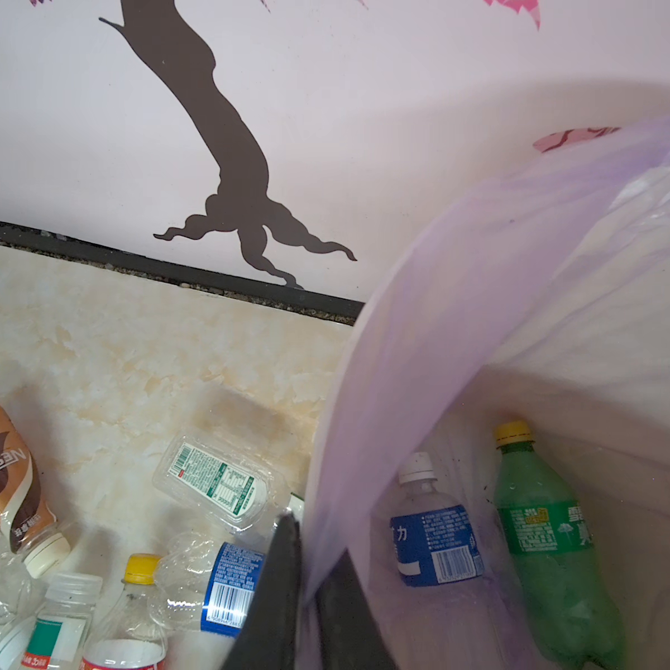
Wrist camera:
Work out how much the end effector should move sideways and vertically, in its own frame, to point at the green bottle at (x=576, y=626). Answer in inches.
Move 7.3 inches right and 7.9 inches down.
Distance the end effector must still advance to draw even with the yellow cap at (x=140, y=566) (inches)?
It's 5.1 inches.
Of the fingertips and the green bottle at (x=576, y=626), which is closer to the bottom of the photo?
The green bottle at (x=576, y=626) is nearer the bottom of the photo than the fingertips.
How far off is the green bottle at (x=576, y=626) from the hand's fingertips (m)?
0.282 meters, roughly.
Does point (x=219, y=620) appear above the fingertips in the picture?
No.
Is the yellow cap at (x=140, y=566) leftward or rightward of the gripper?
Left, I think.
